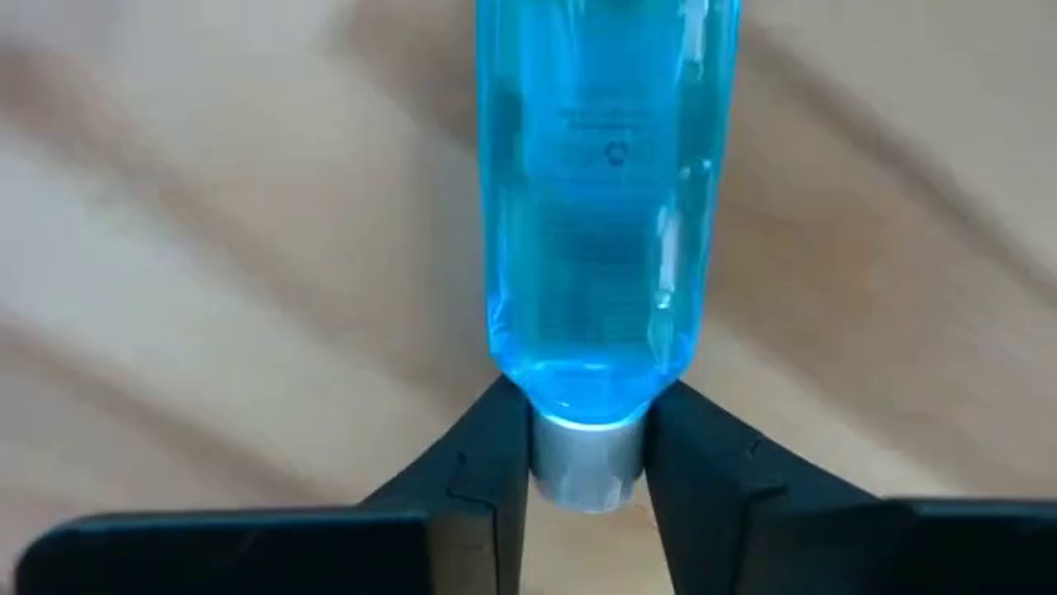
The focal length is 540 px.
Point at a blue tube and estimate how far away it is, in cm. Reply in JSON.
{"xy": [606, 71], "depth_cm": 6.8}
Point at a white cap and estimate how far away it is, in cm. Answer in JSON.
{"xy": [585, 455], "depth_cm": 8.8}
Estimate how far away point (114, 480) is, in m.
0.14
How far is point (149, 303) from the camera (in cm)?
11.5
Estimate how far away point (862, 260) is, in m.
0.10
